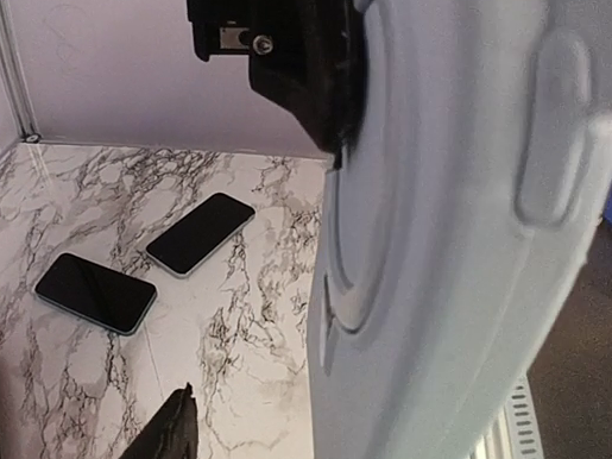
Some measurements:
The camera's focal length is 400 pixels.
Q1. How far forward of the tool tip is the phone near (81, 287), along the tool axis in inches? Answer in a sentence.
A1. Measured along the approach axis, the fingertips are short of the phone near (81, 287) by 11.0 inches.

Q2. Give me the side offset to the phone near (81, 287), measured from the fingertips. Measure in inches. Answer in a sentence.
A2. Lining my fingers up with the phone near (81, 287) takes a sideways move of 8.8 inches left.

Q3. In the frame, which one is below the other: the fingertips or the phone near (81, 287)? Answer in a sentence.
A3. In the frame, the fingertips are below the phone near (81, 287).

